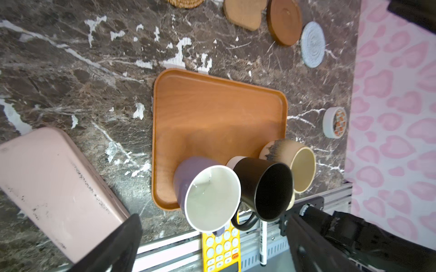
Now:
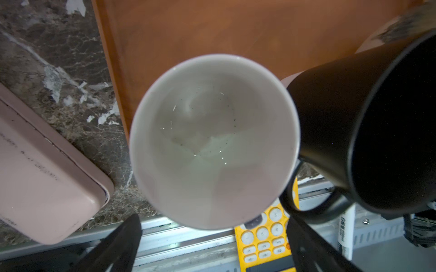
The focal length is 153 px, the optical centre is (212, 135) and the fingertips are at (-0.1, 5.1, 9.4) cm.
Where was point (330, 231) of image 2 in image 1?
[256, 246]
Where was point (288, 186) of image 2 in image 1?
[235, 214]
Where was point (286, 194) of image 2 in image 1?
[233, 217]
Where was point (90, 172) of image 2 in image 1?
[120, 207]
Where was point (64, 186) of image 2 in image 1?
[112, 218]
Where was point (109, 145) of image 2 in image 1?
[133, 189]
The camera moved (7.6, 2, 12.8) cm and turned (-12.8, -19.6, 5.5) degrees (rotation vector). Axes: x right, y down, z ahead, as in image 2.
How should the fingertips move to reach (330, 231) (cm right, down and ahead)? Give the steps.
Match in image 1: (256, 246)
Lens distortion: small, but non-square pixels can throw off triangulation
Estimated depth ≈ 22.7 cm
Right of the camera ≈ 17.7 cm
Down from the camera ≈ 13.4 cm
From the fingertips = (right, down, depth) − fingertips = (17.7, 13.4, 22.7) − (-0.1, 5.1, 9.4) = (17.8, 8.3, 13.3) cm
Between the fingers? no
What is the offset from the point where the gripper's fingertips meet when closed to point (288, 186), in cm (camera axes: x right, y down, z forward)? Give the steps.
Match in image 1: (235, 214)
Lens distortion: small, but non-square pixels can throw off triangulation
Estimated depth ≈ 12.6 cm
Right of the camera ≈ 6.3 cm
Down from the camera ≈ 4.0 cm
From the fingertips = (right, down, depth) − fingertips = (6.3, 4.0, 12.6) − (-0.1, 5.1, 9.4) = (6.4, -1.1, 3.2) cm
Between the fingers? no
